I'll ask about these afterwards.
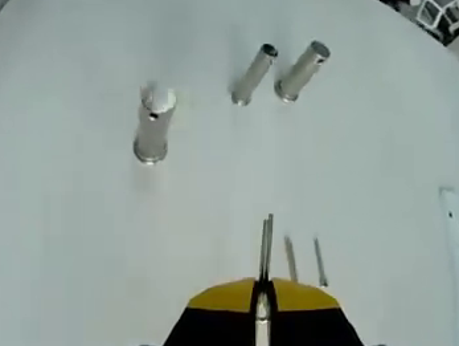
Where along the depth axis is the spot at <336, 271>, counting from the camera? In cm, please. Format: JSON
{"result_cm": 21}
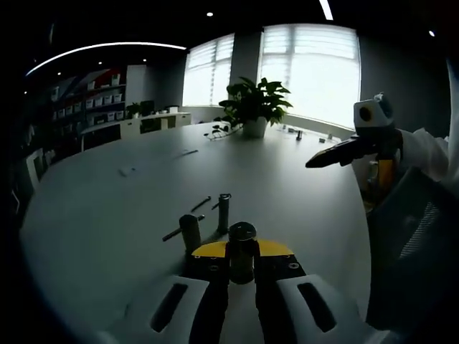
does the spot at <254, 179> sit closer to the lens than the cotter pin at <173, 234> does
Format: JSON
{"result": false}
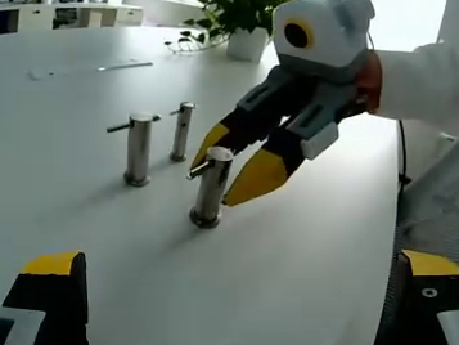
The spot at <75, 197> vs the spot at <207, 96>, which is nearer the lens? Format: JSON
{"result": "spot at <75, 197>"}
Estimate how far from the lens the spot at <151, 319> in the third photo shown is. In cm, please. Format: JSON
{"result_cm": 14}
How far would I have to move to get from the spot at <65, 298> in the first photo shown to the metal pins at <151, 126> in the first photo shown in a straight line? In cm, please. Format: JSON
{"result_cm": 12}
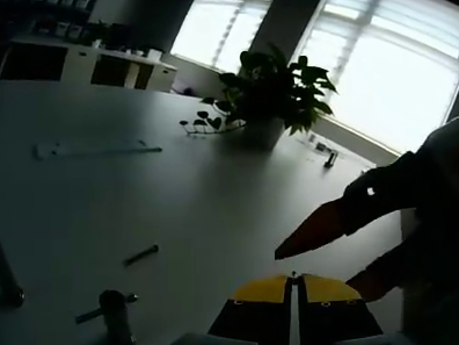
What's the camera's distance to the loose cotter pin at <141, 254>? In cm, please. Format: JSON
{"result_cm": 27}
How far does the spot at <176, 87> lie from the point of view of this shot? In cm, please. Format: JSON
{"result_cm": 381}
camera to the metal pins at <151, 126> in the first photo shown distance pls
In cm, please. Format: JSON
{"result_cm": 15}
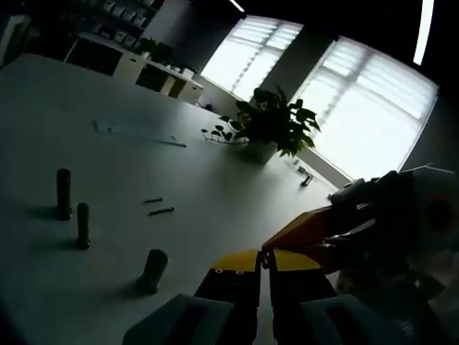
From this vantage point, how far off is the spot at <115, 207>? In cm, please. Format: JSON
{"result_cm": 26}
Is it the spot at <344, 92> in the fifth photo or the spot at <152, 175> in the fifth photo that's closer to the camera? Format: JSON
{"result": "spot at <152, 175> in the fifth photo"}
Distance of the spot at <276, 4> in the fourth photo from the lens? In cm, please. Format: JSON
{"result_cm": 256}
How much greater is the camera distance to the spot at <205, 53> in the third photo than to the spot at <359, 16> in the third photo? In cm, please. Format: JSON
{"result_cm": 69}
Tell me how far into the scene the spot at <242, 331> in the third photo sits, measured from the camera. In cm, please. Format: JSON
{"result_cm": 15}
